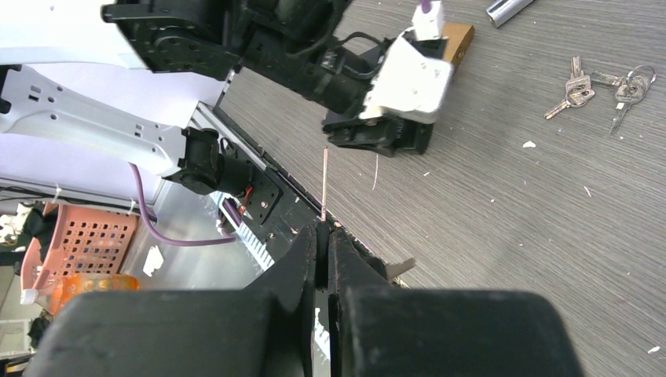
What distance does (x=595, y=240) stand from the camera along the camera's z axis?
0.278 metres

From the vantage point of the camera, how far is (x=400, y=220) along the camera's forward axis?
39.8cm

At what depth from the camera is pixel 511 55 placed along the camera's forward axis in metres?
0.354

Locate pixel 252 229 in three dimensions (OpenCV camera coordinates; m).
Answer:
(-0.127, 0.061, 0.564)

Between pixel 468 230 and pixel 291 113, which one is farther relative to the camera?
pixel 291 113

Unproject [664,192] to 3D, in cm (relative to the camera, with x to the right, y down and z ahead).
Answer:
(25.7, 0.0, 25.8)

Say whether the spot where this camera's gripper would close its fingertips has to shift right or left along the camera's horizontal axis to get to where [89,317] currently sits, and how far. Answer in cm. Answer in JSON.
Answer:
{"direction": "left", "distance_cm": 2.0}

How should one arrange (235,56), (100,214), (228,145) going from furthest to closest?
(100,214)
(228,145)
(235,56)

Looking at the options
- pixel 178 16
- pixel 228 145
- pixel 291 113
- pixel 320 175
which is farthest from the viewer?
pixel 228 145

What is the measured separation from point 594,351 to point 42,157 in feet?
2.920

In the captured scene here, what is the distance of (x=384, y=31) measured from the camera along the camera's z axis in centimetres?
47.4

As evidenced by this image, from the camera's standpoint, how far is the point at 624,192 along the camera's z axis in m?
0.273

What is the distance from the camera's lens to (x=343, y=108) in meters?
0.316

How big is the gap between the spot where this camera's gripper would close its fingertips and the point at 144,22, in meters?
0.194

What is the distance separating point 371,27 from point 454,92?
0.593 feet

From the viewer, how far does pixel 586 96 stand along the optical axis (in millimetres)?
299

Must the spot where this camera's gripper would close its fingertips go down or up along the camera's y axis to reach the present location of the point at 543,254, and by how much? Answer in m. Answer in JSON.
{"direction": "down", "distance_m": 0.037}

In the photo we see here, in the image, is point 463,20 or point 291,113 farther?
point 291,113

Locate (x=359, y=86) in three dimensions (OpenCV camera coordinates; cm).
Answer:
(2.7, -9.4, 30.0)

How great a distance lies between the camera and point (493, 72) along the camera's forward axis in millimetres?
362

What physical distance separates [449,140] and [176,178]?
14.86 inches

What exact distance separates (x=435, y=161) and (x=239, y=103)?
0.452 meters

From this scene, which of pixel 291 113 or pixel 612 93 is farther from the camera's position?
pixel 291 113

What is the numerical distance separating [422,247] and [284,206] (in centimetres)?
23.5

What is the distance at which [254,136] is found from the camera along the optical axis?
2.064 feet

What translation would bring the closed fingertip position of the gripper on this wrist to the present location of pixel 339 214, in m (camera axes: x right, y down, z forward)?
(0.017, 0.011, 0.311)

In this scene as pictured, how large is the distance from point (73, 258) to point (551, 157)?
0.962m
